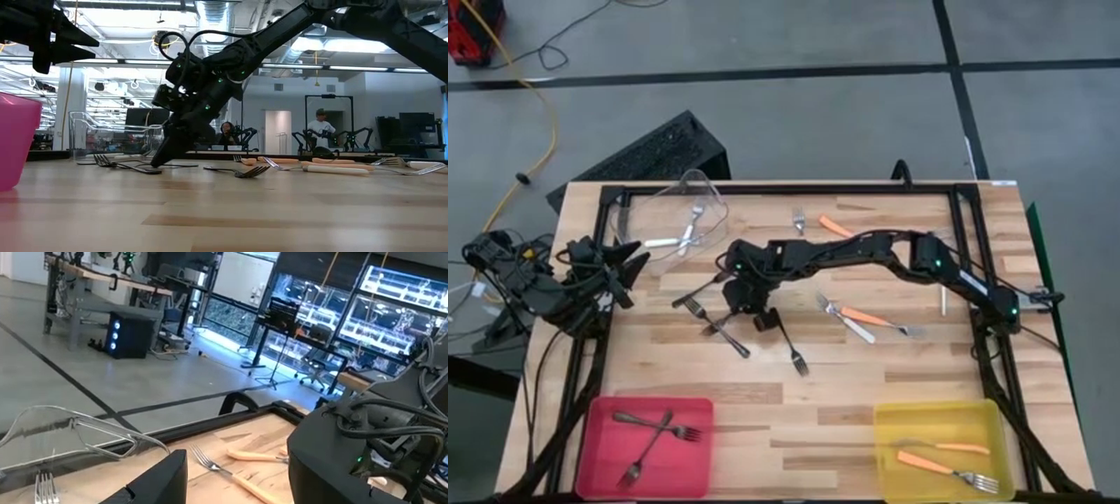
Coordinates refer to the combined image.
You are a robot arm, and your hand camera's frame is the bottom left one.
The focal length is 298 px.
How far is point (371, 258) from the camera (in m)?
4.081
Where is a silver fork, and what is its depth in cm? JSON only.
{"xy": [46, 495], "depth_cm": 33.9}
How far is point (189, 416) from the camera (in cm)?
260.3
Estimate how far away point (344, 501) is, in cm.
7.0
